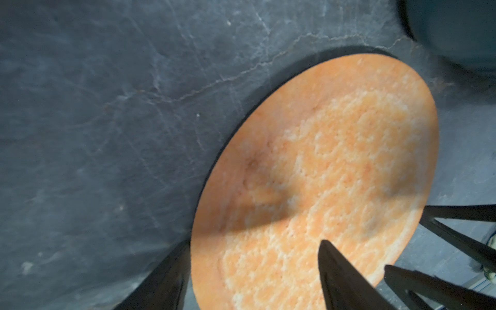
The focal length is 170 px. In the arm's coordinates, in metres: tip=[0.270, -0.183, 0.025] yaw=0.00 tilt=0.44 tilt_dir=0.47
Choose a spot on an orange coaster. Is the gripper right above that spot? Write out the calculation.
Orange coaster: pixel (324, 167)
Spot straight below the gripper: (245, 243)
Gap right in the image ~ 0.052 m
Gap up in the image ~ 0.037 m
Image right, in the arm's axes = (cos(yaw), sin(yaw)) = (cos(0.00), sin(0.00)) = (1.000, 0.000)
Image up, in the arm's axes = (-sin(yaw), cos(yaw)) = (0.000, 1.000)
Move = gap right * image right + gap up * image up = 0.052 * (1.000, 0.000) + 0.037 * (0.000, 1.000) = (0.052, 0.037) m
New position = tip + move = (0.270, -0.183) + (0.052, 0.037) = (0.322, -0.146) m
Length of the move = sqrt(0.052**2 + 0.037**2) = 0.064 m
Lined up (within 0.02 m)? 0.064 >= 0.02, so no
